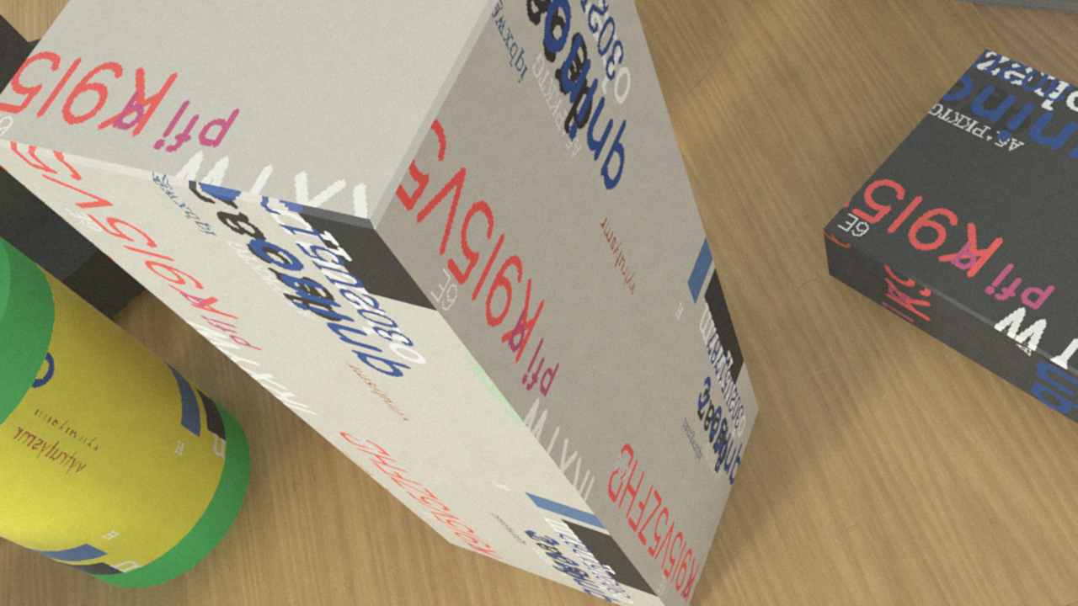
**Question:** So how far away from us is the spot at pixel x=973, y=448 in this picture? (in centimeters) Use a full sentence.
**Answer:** Relative to the camera, the spot at pixel x=973, y=448 sits at a depth of 28.1cm.

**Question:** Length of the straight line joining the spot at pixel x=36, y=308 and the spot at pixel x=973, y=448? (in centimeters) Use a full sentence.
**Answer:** In the real scene, the spot at pixel x=36, y=308 and the spot at pixel x=973, y=448 are separated by 24.2cm, point to point.

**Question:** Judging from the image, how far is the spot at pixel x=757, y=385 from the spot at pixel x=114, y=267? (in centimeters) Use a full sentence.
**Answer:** The distance from the spot at pixel x=757, y=385 to the spot at pixel x=114, y=267 is 22.9cm.

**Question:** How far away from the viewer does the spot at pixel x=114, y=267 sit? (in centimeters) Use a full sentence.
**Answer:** The distance between the lens and the spot at pixel x=114, y=267 is 38.1cm.

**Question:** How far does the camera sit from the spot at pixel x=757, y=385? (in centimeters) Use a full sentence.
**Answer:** The spot at pixel x=757, y=385 lies at roughly 30.8cm from the camera.

